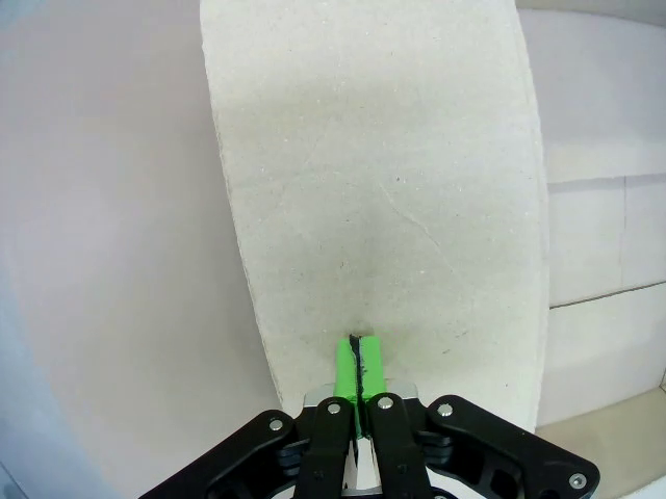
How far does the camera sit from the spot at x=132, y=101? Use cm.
approx. 24 centimetres

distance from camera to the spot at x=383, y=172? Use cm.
approx. 14 centimetres

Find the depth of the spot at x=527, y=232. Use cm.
approx. 14 centimetres

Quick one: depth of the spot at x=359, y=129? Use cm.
approx. 14 centimetres

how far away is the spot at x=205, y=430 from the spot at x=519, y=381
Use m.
approx. 0.29 metres

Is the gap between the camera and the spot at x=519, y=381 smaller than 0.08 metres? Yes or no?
no

